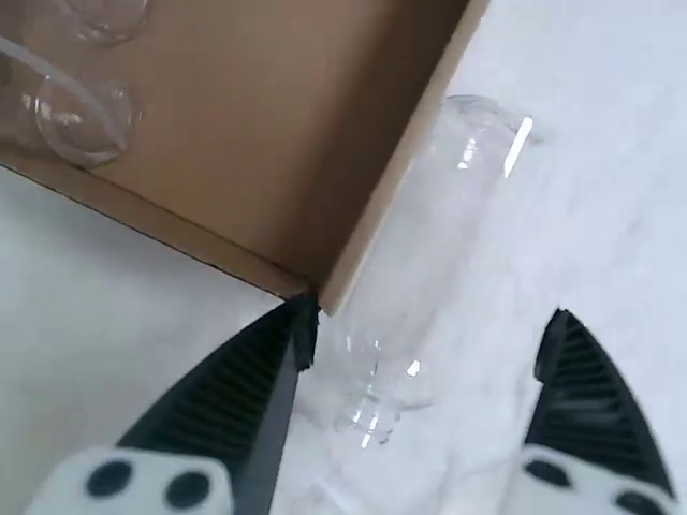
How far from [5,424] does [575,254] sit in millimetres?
214

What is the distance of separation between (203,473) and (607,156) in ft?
0.544

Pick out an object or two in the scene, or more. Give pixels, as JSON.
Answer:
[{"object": "uncapped clear bottle", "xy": [436, 232]}]

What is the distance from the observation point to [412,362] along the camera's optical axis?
0.171 metres

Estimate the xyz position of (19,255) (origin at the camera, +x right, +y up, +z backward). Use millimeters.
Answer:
(-123, 1, -179)

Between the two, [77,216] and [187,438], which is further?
[77,216]

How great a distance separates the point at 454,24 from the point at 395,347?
11.7cm

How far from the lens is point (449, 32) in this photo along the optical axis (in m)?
0.174

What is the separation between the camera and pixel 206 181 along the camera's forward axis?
17.6 centimetres

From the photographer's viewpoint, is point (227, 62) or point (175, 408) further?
point (227, 62)

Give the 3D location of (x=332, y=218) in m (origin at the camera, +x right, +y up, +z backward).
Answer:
(-0.008, 0.014, -0.174)

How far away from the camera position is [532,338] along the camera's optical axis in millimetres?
170

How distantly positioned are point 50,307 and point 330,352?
0.338 feet

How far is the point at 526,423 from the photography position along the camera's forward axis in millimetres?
169

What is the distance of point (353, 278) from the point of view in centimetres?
17.2

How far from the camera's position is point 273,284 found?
142 mm

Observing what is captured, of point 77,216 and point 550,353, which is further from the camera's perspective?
point 77,216

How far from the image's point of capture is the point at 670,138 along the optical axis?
6.82 inches
